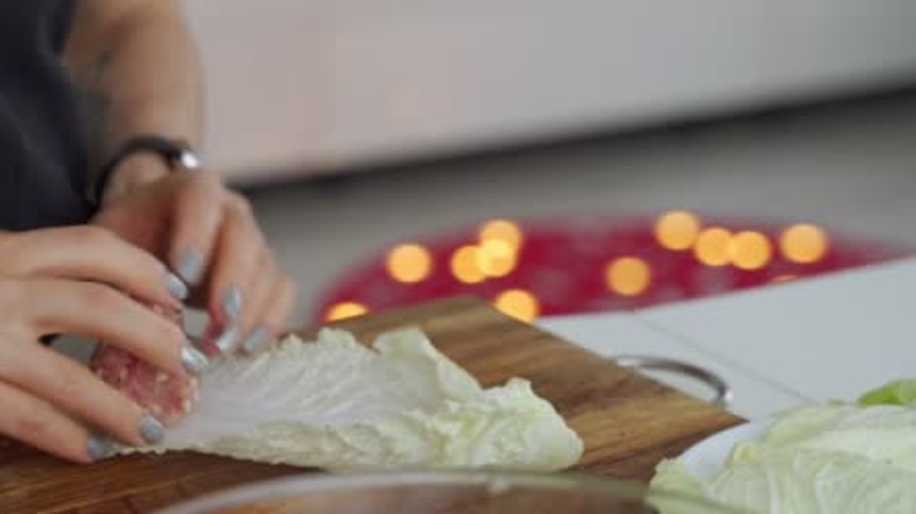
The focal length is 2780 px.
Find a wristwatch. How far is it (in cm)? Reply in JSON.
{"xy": [146, 146], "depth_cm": 161.8}
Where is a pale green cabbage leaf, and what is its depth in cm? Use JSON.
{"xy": [371, 409], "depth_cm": 140.9}
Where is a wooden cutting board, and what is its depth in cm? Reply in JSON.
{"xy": [52, 506], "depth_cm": 131.3}
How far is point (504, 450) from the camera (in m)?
1.335
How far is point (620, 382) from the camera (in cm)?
144.0
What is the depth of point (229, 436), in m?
1.372
